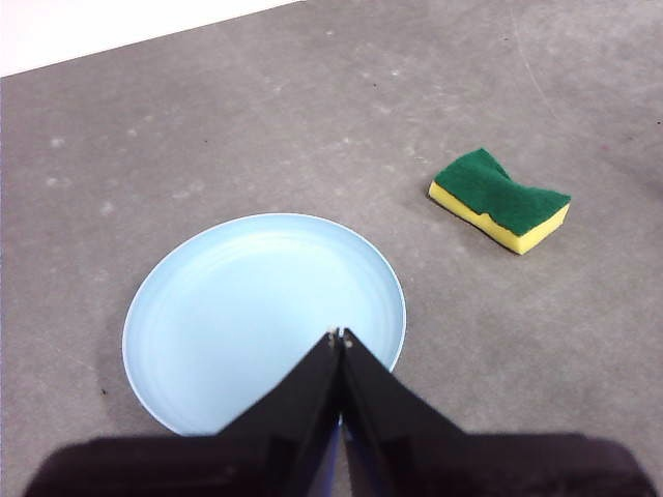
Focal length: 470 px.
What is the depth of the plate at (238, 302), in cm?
33.8
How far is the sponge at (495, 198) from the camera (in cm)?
41.0
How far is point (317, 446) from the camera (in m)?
0.091
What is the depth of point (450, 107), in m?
0.569
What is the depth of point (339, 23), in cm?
72.7
